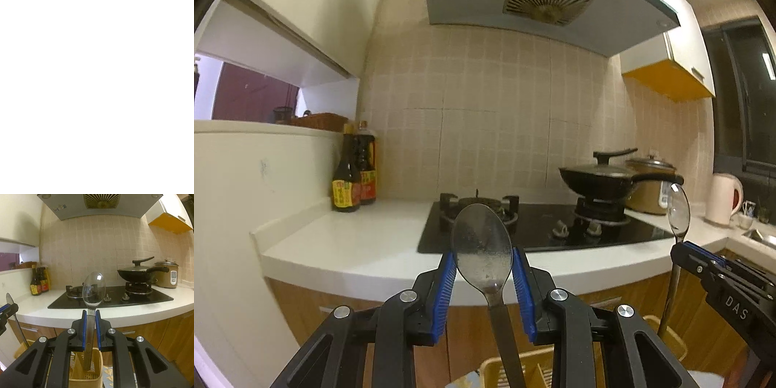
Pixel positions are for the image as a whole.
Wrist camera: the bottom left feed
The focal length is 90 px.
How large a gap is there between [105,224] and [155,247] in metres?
0.601

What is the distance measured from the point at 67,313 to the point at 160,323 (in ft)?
1.519

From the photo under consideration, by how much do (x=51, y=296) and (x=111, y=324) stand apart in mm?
528

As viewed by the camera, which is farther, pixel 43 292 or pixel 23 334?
pixel 43 292

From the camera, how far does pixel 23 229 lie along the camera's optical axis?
49.3 centimetres

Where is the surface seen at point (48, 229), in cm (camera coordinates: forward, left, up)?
(75.6, 52.6, 69.2)

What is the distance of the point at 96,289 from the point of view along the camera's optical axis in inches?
5.05

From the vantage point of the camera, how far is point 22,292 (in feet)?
1.870

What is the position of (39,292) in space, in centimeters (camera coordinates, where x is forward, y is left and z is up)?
(69.6, 49.9, -0.8)

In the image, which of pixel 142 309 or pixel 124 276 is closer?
pixel 142 309

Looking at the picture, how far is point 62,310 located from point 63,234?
31.27 inches

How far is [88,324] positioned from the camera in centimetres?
11.8

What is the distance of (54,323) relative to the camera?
34.7 cm

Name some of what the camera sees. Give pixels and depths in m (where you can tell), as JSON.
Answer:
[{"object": "shiny spoon", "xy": [94, 289], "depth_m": 0.128}, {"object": "black gas hob", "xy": [112, 298]}, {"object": "white counter", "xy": [121, 312], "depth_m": 0.372}, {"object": "lidded black pan", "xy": [136, 275], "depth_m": 0.531}, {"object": "extractor hood", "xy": [100, 202]}, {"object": "rice cooker", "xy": [166, 275], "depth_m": 0.656}]

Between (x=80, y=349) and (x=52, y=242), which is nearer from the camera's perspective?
(x=80, y=349)

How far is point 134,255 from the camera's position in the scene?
838 mm

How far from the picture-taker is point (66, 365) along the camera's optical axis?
4.3 cm

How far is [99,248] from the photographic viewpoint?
0.829 meters
